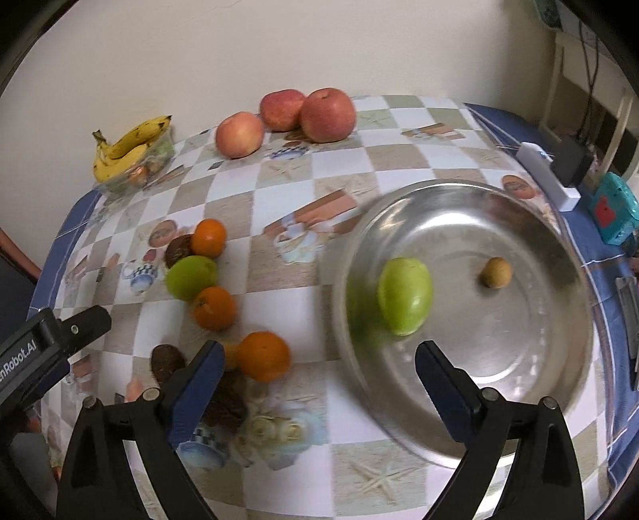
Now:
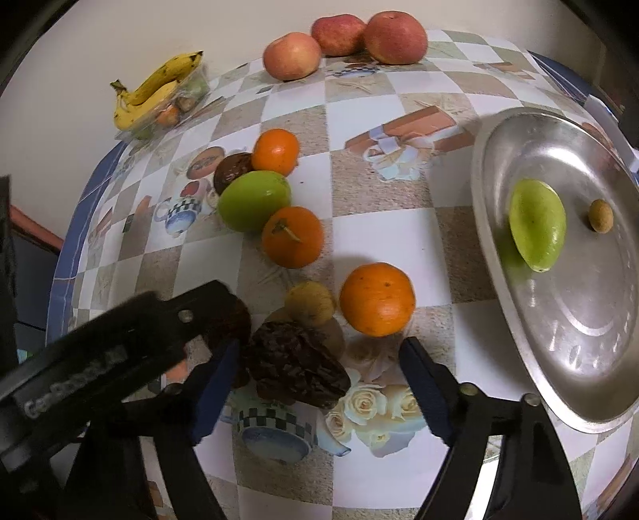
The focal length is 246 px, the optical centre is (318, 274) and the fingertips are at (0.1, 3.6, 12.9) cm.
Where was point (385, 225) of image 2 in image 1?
[281, 300]
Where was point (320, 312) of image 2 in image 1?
[229, 363]
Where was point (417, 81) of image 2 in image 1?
[336, 162]
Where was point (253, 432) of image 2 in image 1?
[188, 446]
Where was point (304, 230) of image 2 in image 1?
[219, 305]
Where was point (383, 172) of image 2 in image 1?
[286, 256]
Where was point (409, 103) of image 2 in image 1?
[320, 189]
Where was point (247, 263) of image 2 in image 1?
[186, 323]
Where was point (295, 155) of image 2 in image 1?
[224, 240]
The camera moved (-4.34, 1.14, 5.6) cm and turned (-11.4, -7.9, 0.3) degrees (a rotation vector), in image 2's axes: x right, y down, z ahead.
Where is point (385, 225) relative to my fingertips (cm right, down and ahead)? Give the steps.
Match in image 1: (281, 300)
Lens distortion: small
Without the rotation = (281, 300) rotated by (11.4, 7.9, -0.3) degrees = (315, 251)
Disparity in x = 315 - 385 = -70 px
Pixels from centre = 315 - 318 = -3 px
Depth = (focal length · move right - pixels from centre · move ahead) / disparity = (246 · (-4.34) - (-3) · 5.6) / (-70) = (-1067.64 - (-16.8)) / (-70) = -1050.84 / (-70) = 15.0 cm
Right of the camera ≈ 4.3 cm
Down from the camera ≈ -3.1 cm
Offset = (right, down, depth) - fingertips = (4.3, -3.1, 15.0) - (0.1, 3.6, 12.9) = (4.2, -6.7, 2.1) cm
Between the fingers? no
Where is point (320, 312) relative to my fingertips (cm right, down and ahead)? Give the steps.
Match in image 1: (229, 363)
Lens distortion: too large to triangulate
Estimated depth ≈ 12.3 cm
Right of the camera = (x - centre x) · depth / focal length = (320 - 318) · 12.3 / 246 = 0.1 cm
Down from the camera = (y - centre y) · depth / focal length = (312 - 274) · 12.3 / 246 = 1.9 cm
Offset = (right, down, depth) - fingertips = (0.1, 1.9, 12.3) - (0.1, 3.6, 12.9) = (0.0, -1.7, -0.6) cm
Between the fingers? no
